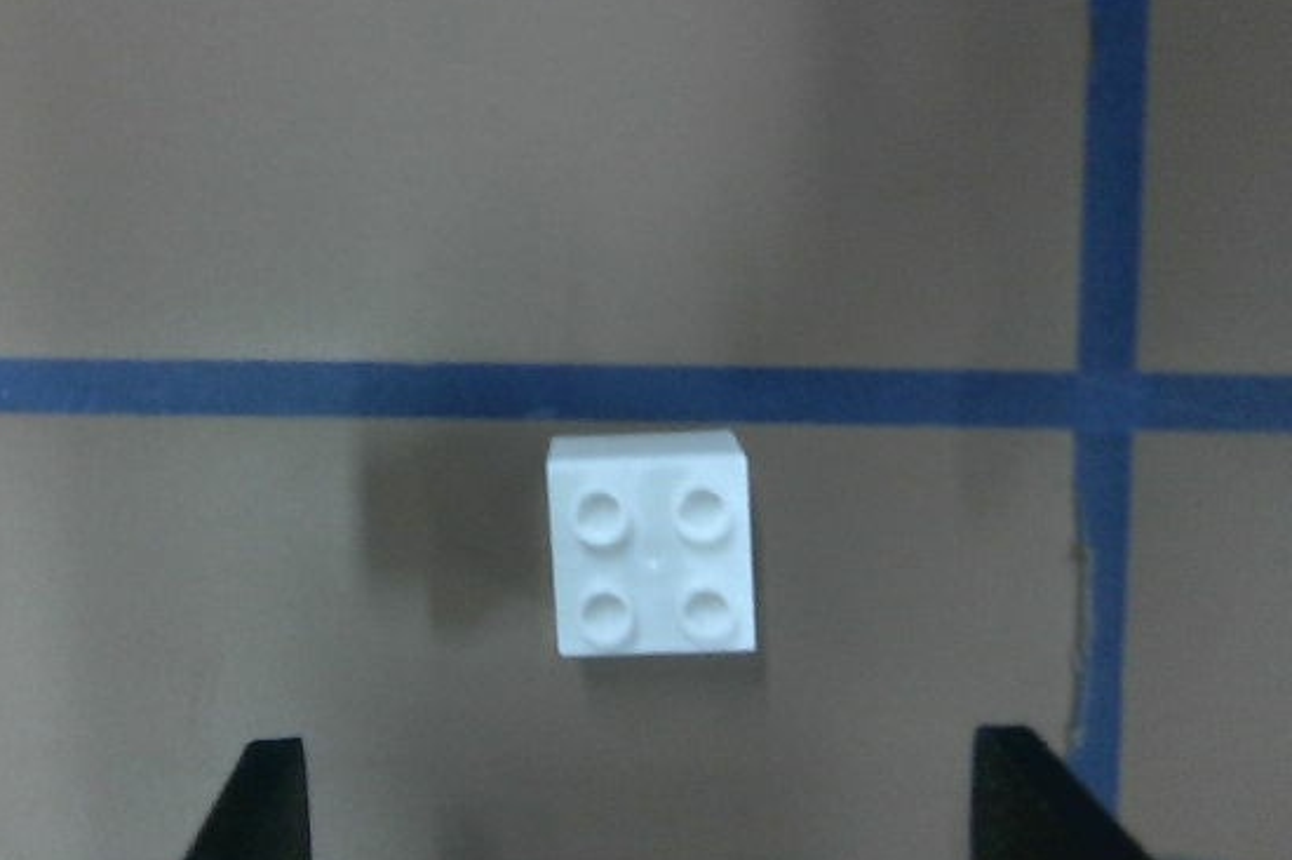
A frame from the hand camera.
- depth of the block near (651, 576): 0.178 meters
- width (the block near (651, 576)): 0.033 meters
